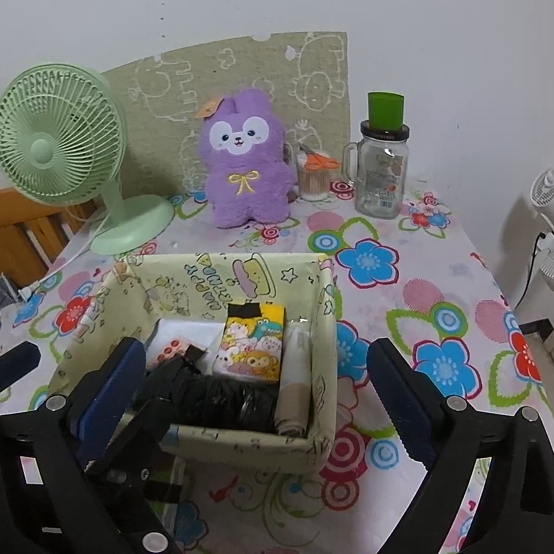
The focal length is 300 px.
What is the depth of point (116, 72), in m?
0.414
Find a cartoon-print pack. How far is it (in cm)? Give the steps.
Position in the image: (253, 344)
Endpoints: (222, 338), (282, 345)
Apparent size = √((282 − 222)² + (345 − 338)²) = 60 px
Real size ≈ 4.8 cm
Depth = focal length × real size / apparent size = 300 × 4.8 / 60 = 24.0 cm
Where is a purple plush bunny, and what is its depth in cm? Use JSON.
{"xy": [246, 162], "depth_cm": 40.6}
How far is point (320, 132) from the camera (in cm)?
47.9
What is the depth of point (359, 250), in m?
0.375
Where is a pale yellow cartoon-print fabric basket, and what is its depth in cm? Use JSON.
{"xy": [325, 315], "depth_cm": 18.8}
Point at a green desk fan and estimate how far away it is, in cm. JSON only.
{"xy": [62, 153], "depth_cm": 29.4}
